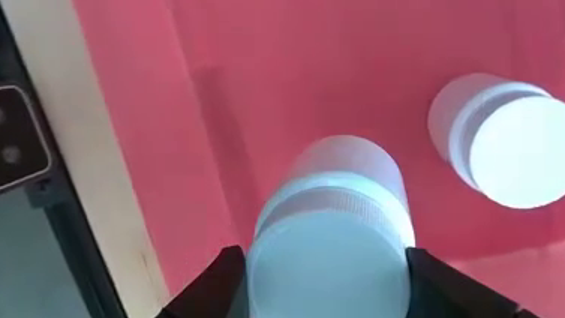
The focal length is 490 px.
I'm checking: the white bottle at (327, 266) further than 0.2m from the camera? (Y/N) N
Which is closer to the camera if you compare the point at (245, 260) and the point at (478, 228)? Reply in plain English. The point at (245, 260), I think.
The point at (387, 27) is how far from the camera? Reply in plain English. Roughly 0.215m.
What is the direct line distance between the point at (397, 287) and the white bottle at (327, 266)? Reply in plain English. Around 0.015m, point to point.
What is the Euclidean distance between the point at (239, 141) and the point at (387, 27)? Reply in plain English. My estimate is 0.085m.
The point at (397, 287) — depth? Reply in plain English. Roughly 0.096m from the viewpoint.
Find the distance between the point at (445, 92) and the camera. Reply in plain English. 0.207m.
